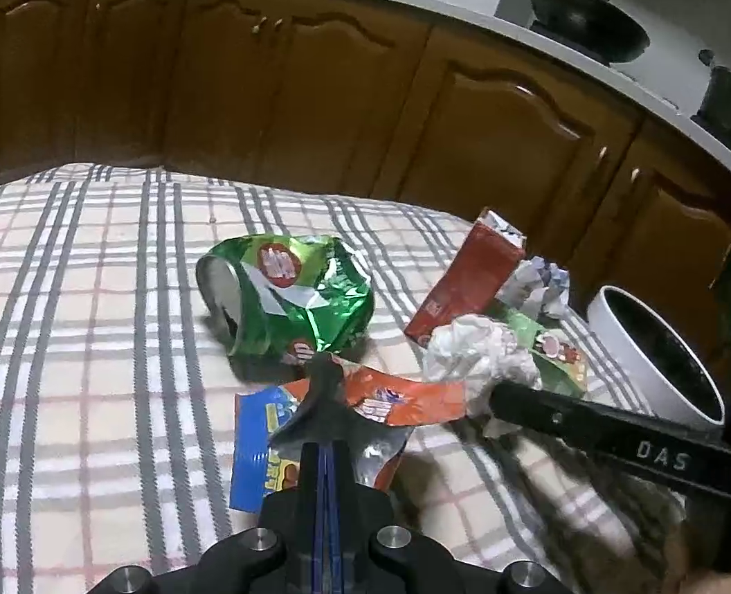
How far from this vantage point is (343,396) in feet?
0.490

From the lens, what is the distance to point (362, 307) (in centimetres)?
21.4

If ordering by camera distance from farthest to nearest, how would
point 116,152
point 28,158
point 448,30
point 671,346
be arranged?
point 116,152 → point 28,158 → point 448,30 → point 671,346

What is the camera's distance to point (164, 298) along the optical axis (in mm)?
223

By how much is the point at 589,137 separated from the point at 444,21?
1.178 feet

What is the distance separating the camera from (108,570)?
0.108 m

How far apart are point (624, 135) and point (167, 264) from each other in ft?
2.511

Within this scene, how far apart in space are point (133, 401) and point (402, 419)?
0.116 meters

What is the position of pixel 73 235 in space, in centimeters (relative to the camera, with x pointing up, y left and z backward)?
(4.7, 19.1, -24.1)

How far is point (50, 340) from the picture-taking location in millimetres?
175

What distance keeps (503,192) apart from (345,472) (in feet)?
2.637

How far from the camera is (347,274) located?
219 millimetres

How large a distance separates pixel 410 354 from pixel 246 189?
209 millimetres

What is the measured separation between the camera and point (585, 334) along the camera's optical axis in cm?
34.1

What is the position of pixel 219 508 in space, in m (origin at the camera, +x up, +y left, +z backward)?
(-0.079, 0.055, -0.145)

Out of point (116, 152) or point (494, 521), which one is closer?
point (494, 521)

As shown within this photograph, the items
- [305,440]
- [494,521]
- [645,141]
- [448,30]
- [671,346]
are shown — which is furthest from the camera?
[448,30]

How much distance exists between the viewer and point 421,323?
25.8 centimetres

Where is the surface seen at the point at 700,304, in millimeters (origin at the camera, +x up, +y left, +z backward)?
(10, -641, -650)

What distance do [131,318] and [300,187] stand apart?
923 millimetres

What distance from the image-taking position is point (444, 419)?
5.90 inches

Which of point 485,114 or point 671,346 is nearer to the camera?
point 671,346

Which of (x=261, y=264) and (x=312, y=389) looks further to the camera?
(x=261, y=264)
